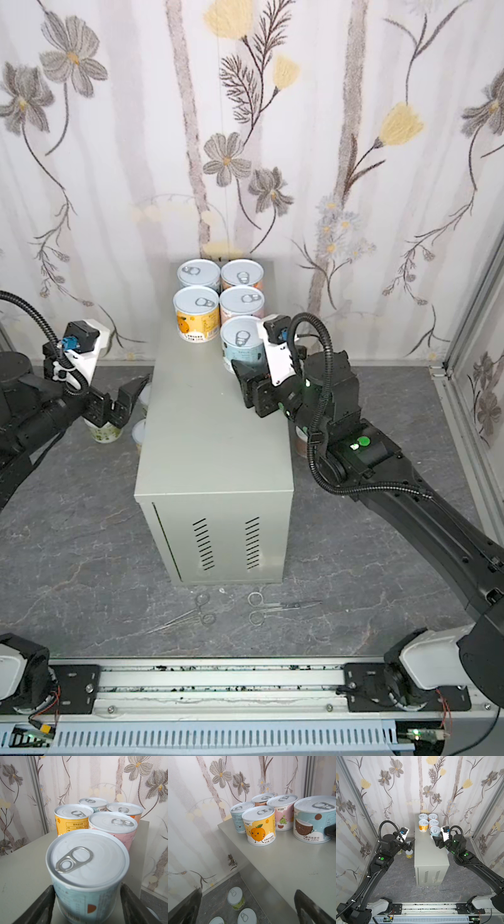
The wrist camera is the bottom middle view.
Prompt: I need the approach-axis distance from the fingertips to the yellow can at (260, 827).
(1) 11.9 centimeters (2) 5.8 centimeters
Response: 1

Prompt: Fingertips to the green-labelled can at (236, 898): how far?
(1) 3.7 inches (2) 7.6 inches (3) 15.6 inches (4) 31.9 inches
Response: 3

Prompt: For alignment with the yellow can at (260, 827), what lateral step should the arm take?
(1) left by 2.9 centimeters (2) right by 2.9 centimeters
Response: 2

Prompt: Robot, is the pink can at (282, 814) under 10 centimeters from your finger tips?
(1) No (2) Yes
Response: 1

